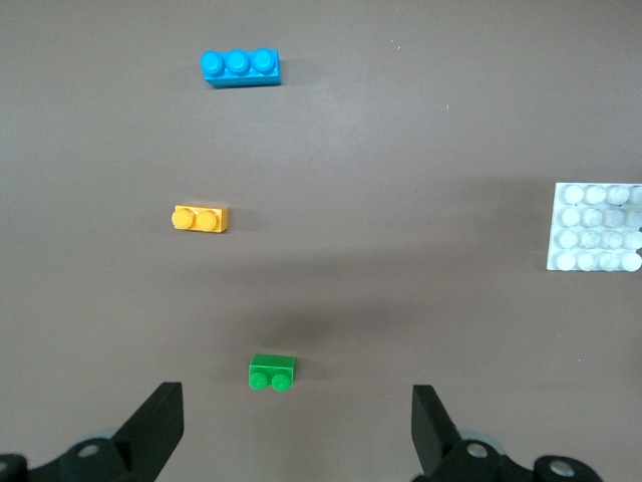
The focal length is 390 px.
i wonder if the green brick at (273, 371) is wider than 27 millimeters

Yep

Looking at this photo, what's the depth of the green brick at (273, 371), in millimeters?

Approx. 559 millimeters

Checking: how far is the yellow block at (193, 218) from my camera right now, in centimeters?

Approx. 50.9 centimeters

